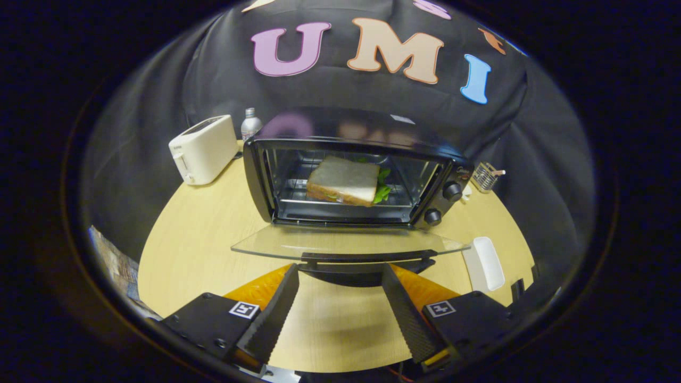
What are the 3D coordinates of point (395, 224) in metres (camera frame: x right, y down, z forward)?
(0.098, 0.056, 0.321)

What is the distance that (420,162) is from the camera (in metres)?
0.290

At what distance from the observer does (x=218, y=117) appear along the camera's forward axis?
15.58 inches

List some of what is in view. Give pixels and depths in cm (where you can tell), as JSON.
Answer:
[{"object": "small silver bottle", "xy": [250, 123], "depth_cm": 36.7}, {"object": "glass door", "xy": [348, 242]}, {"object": "wire rack", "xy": [298, 194]}, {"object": "black toaster oven", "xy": [354, 178], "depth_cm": 28.8}, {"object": "round light wooden table", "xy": [197, 239]}, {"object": "small wire basket", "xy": [486, 176]}]

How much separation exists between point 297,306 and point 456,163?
33.7 cm

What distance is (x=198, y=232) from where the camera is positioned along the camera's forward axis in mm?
267

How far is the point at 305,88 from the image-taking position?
1.635 ft

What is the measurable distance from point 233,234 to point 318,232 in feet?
0.565

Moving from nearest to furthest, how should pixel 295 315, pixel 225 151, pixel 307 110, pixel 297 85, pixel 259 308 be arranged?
pixel 259 308
pixel 295 315
pixel 307 110
pixel 225 151
pixel 297 85

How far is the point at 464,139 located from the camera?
25.78 inches

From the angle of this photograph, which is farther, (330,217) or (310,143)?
(330,217)

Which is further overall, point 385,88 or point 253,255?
point 385,88

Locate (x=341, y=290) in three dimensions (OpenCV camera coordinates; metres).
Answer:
(-0.004, 0.163, 0.235)

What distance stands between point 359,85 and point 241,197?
56.5 centimetres

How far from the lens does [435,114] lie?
57.1 cm

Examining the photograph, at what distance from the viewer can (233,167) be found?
0.451 m

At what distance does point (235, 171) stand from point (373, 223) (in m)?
0.424

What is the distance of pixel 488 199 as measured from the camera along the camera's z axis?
48.9cm
